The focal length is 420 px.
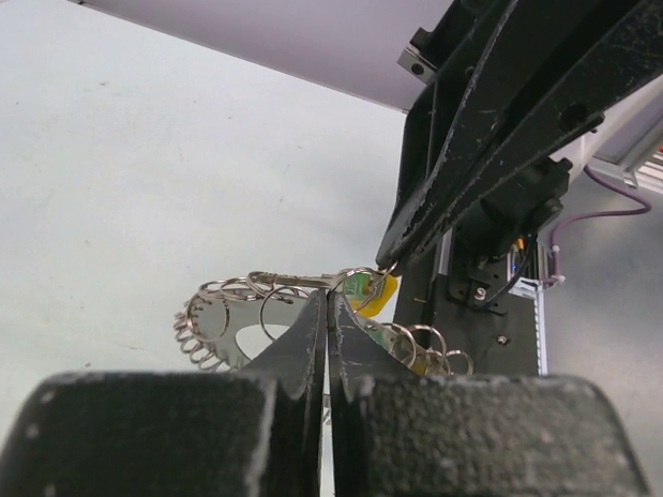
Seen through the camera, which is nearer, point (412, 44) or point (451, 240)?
point (412, 44)

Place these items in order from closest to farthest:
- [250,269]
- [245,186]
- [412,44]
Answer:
[412,44] < [250,269] < [245,186]

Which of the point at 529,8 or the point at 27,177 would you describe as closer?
the point at 529,8

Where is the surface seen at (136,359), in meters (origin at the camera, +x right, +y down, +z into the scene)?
(-0.171, 0.097, 0.365)

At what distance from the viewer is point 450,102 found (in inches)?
6.46

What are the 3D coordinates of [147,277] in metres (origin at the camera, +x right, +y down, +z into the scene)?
(-0.183, 0.029, 0.414)

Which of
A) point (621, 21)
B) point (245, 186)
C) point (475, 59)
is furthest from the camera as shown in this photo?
point (245, 186)

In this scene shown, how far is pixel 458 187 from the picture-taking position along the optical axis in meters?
0.147

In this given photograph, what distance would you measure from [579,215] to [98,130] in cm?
66.9

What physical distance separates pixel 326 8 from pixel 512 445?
72.9 cm

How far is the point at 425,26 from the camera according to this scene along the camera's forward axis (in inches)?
24.65

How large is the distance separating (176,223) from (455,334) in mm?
326

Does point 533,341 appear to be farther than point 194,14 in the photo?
No

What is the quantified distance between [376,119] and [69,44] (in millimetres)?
469

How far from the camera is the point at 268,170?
537 millimetres

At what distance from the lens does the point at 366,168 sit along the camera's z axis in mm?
575

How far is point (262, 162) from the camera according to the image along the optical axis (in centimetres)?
54.5

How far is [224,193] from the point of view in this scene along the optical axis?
0.500m

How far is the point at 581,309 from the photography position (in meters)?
0.500

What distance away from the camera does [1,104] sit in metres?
0.514

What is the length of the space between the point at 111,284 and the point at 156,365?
9.8 centimetres

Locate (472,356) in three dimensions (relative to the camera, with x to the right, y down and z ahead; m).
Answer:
(0.146, 0.111, 0.431)

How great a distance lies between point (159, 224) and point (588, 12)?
1.406 ft
